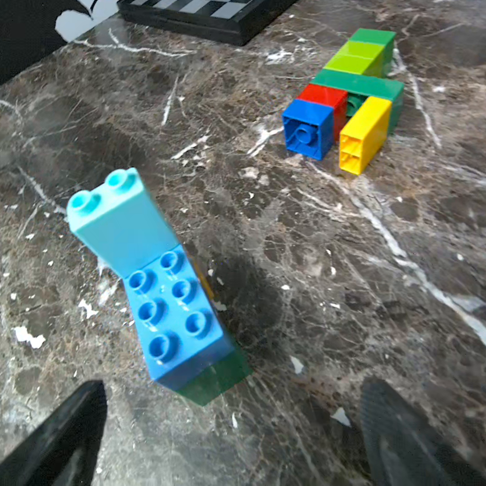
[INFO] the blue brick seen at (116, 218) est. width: 3.1 cm
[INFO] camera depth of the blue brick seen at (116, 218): 12.3 cm
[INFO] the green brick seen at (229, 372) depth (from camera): 14.8 cm
